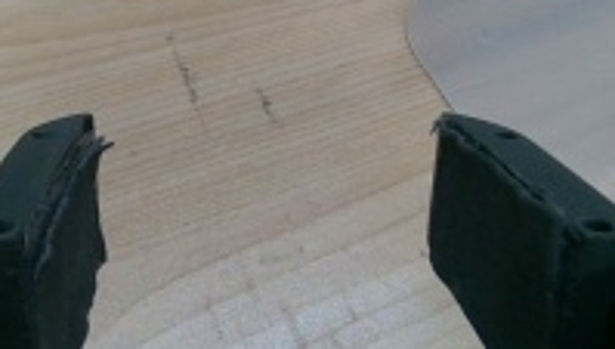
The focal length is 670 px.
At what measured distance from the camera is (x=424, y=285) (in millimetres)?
192

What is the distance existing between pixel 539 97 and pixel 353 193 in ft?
0.185

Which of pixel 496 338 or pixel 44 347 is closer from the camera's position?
pixel 44 347

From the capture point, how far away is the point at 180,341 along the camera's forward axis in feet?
0.586

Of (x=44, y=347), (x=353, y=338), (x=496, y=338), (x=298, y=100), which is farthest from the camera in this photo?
(x=298, y=100)

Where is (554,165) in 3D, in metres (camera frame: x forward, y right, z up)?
(0.091, 0.031, 0.001)

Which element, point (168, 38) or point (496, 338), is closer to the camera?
point (496, 338)

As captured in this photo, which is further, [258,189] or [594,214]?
[258,189]

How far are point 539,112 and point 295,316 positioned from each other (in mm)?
84

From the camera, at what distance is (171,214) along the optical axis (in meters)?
0.195

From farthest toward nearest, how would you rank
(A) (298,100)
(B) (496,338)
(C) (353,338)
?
(A) (298,100) > (C) (353,338) > (B) (496,338)

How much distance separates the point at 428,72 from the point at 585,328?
15.3 centimetres

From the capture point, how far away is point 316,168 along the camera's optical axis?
206 mm

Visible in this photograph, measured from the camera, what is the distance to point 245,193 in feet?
0.657

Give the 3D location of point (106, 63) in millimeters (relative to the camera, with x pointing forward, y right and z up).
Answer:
(217, -68, 37)

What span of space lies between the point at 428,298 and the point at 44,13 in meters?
0.157

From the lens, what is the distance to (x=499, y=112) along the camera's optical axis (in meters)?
0.201

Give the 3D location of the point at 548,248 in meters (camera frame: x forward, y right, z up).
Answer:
(0.081, 0.026, -0.008)

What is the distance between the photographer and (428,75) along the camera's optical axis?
22.6 centimetres

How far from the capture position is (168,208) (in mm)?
195

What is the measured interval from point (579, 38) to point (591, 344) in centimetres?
10.1

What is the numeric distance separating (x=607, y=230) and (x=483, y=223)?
0.018 metres

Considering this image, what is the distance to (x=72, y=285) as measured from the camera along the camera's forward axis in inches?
3.26
